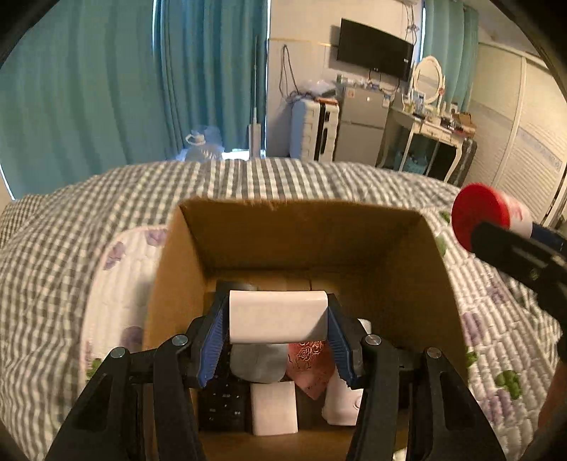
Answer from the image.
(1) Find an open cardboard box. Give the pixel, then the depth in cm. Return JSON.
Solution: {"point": [439, 284], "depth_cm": 14.6}
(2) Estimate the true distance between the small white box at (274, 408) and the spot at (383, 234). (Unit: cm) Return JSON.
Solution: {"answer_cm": 19.4}
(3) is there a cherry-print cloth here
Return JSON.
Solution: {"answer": false}
